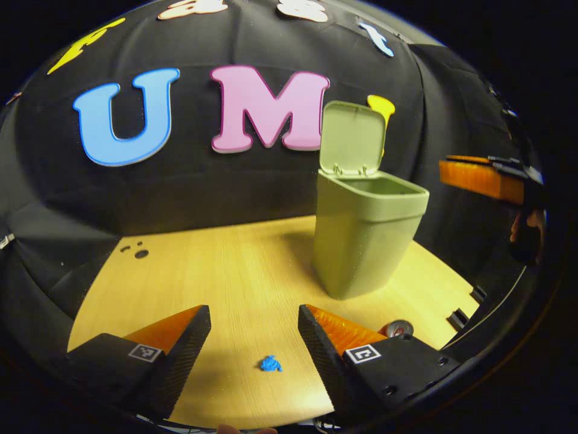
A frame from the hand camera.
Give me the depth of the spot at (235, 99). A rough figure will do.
40 centimeters
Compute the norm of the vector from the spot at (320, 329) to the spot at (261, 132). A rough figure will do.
52 centimeters
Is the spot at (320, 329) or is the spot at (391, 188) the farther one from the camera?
the spot at (391, 188)
